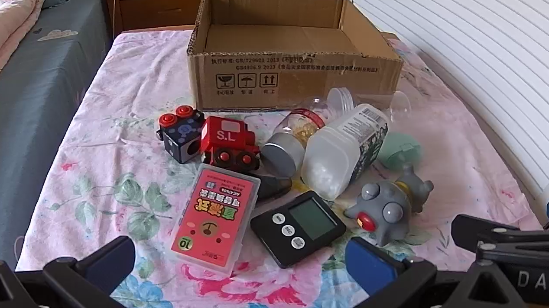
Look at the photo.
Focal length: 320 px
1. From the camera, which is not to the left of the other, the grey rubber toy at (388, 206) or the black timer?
The grey rubber toy
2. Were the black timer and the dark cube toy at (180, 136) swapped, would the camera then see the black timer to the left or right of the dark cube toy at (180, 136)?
Left
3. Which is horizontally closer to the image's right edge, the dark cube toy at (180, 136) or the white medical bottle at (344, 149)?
The white medical bottle
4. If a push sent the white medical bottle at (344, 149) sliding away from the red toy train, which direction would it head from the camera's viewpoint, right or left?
Right
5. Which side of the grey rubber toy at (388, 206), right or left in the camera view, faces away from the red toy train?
Right
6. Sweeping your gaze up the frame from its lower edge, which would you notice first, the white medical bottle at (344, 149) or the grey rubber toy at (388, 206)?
The grey rubber toy
